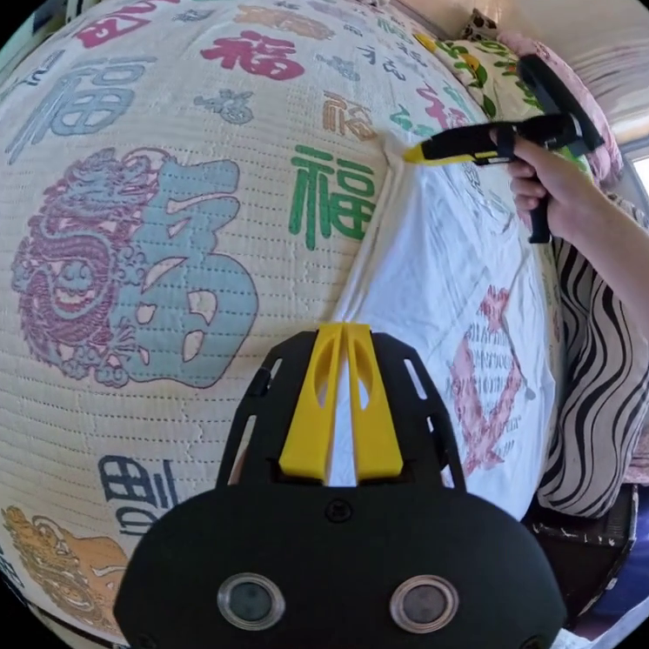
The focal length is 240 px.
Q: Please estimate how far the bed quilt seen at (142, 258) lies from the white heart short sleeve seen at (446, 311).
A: I get 25 centimetres.
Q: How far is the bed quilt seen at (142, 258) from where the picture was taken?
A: The camera is 12 centimetres from the bed quilt seen at (142, 258).
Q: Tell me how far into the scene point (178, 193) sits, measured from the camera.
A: Roughly 13 centimetres.
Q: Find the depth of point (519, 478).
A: I'd estimate 29 centimetres.
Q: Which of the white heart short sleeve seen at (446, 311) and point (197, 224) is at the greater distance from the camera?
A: Probably the white heart short sleeve seen at (446, 311).
